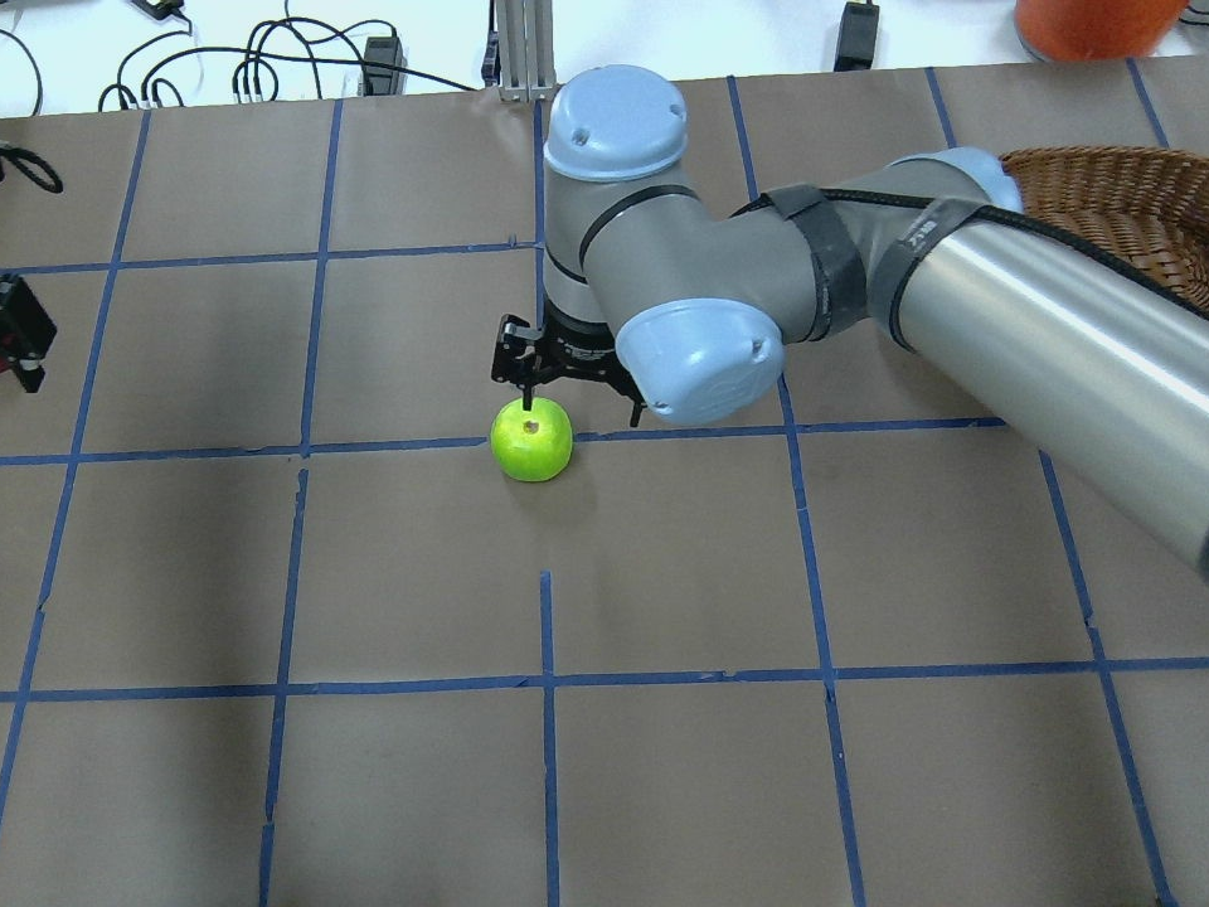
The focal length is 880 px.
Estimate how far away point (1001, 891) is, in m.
0.701
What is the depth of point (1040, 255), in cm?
38.3
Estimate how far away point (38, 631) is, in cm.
83.1
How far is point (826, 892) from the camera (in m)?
0.702
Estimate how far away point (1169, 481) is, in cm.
31.2
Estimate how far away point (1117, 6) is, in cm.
104.2
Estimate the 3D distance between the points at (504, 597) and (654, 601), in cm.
13.9
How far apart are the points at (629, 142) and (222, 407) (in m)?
0.601
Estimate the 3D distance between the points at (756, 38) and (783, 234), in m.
0.903
